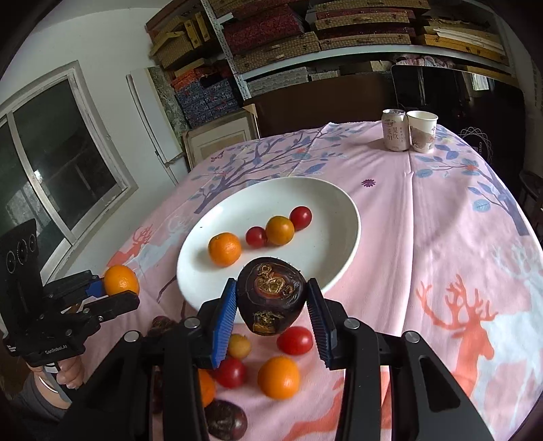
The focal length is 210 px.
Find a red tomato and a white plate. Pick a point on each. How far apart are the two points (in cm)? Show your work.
Red tomato: pixel (300, 216), depth ~ 27.9 cm
White plate: pixel (321, 250), depth ~ 25.3 cm
Difference in the image plane ~ 4.9 cm
Depth difference = 27.9 - 25.3 = 2.6 cm
Straight-line distance = sqrt(difference in the image plane**2 + depth difference**2) = sqrt(4.9**2 + 2.6**2) = 5.5 cm
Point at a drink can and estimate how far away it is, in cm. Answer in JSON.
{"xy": [394, 121], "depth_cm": 34.6}
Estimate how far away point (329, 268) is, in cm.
22.0
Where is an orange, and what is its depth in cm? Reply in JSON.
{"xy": [278, 374], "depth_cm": 14.0}
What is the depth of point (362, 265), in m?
0.223
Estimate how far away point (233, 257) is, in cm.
26.8
